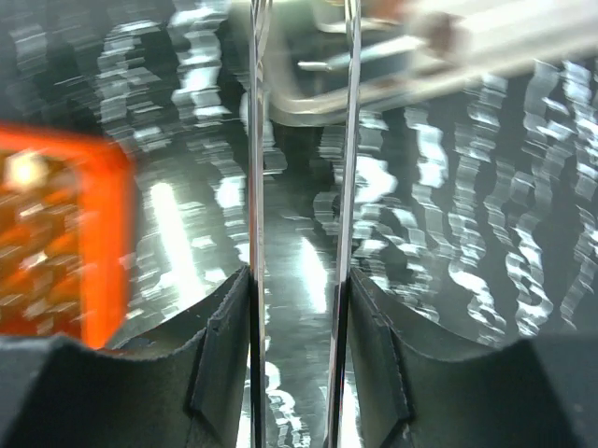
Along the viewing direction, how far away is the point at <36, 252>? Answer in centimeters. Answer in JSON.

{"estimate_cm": 32.0}

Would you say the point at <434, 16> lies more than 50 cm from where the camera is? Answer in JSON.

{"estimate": false}

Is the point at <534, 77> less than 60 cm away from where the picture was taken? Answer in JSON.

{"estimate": true}

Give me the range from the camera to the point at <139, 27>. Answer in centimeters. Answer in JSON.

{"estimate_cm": 28.1}

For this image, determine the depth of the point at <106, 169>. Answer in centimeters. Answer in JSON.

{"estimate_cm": 28.3}

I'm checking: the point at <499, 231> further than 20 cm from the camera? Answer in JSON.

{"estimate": true}

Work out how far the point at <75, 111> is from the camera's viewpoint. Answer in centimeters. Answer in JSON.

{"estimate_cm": 29.7}

